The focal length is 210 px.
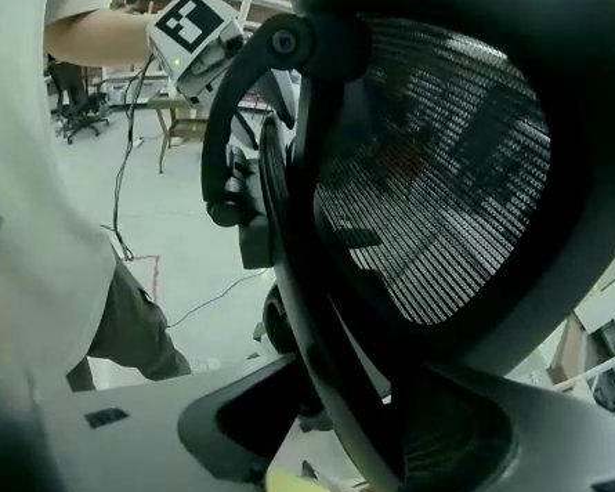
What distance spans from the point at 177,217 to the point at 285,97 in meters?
1.52

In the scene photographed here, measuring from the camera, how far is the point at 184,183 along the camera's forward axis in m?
1.70

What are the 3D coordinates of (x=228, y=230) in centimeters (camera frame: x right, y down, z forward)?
(-57.0, -11.5, 150.2)

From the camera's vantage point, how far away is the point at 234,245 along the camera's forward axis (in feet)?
4.67

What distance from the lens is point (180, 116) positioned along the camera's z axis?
5.845 ft

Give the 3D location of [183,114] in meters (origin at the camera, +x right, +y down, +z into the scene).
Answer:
(-1.260, -1.280, 1.780)

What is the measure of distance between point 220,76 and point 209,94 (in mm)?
27

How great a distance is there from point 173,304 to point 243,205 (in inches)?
44.54

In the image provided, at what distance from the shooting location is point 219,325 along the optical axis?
41.24 inches

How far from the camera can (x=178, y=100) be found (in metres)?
1.54

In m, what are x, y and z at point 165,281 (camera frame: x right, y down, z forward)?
(-0.820, 0.194, 1.111)

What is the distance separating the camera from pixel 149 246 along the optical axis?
121.8 cm

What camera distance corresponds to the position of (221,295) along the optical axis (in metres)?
1.17

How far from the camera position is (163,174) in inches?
66.59

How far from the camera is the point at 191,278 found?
117.6 cm
